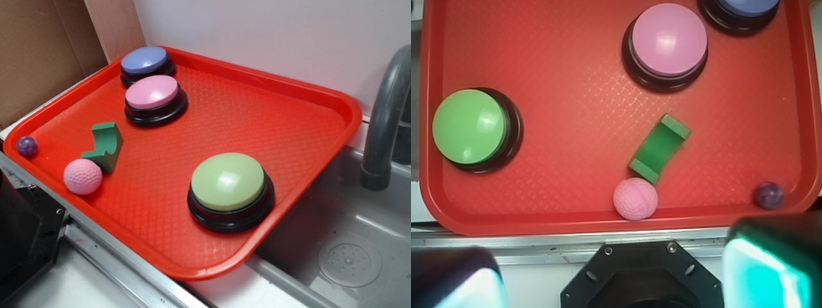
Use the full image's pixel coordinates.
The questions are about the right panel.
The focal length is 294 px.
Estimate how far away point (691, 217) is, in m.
0.28
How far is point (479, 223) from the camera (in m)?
0.28
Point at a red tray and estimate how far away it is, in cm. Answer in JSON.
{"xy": [560, 40], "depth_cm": 30.5}
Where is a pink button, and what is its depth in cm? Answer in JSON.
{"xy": [667, 40], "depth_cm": 27.6}
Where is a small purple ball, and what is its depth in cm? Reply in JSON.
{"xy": [769, 195], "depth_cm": 27.8}
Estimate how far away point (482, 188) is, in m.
0.29
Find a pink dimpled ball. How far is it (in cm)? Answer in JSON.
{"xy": [635, 198], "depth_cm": 27.1}
